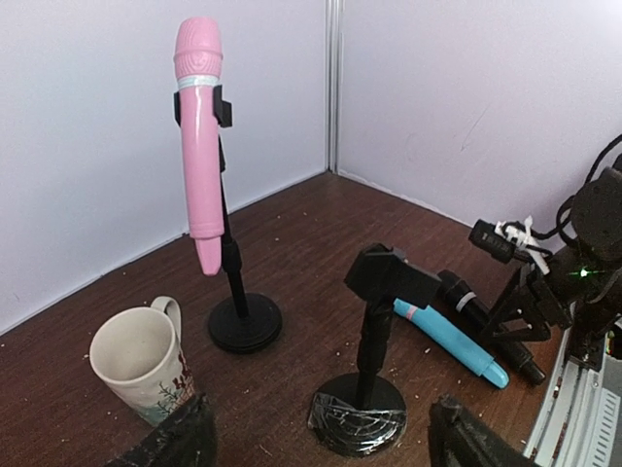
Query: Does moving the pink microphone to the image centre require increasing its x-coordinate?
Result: Yes
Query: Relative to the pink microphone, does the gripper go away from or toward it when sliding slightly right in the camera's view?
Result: Away from
